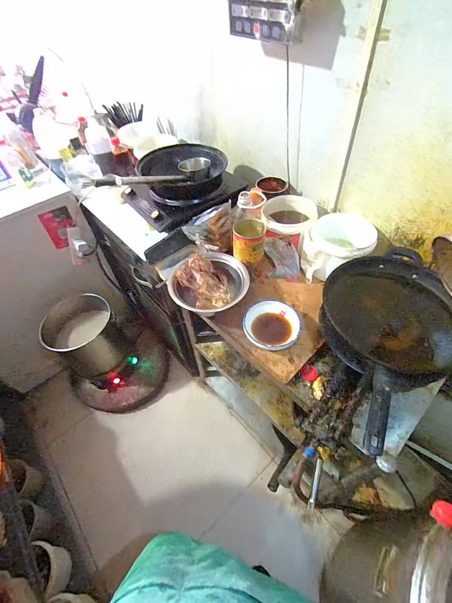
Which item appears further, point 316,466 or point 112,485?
point 112,485

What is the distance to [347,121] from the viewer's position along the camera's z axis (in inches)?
30.63

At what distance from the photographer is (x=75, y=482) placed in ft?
4.292

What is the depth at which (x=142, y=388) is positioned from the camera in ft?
5.142

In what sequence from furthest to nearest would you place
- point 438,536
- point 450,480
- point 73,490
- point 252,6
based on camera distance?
point 73,490 → point 450,480 → point 252,6 → point 438,536

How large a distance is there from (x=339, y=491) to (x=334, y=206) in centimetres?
94.4

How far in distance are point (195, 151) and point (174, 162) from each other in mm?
96

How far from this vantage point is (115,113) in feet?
4.604

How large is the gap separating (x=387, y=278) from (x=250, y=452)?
1054 millimetres

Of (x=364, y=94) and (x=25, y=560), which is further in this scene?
(x=25, y=560)

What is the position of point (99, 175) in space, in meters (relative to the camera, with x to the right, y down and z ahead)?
(-0.563, -0.561, 1.239)

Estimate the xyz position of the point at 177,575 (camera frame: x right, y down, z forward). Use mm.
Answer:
(-78, 441, 448)

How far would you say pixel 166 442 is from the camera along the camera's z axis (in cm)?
145.9

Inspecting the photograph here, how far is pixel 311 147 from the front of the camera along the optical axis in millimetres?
905

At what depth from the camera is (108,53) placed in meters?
1.697

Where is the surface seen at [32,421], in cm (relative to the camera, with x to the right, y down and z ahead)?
(-97.3, 60.4, 140.1)

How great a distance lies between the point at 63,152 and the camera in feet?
4.061

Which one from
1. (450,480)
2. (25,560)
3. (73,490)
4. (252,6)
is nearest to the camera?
(252,6)

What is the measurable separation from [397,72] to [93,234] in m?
1.259

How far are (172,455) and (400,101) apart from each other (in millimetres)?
1631

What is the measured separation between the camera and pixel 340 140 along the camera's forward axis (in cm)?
81.9

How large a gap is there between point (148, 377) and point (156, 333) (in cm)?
25.6

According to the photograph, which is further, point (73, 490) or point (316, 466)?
point (73, 490)
